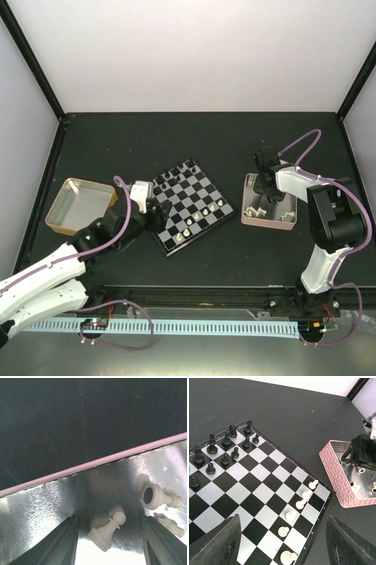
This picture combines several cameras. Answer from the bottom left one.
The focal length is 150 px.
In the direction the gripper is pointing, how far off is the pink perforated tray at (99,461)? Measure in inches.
~0.9 in

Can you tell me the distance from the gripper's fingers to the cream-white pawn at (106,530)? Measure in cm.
~0.5 cm

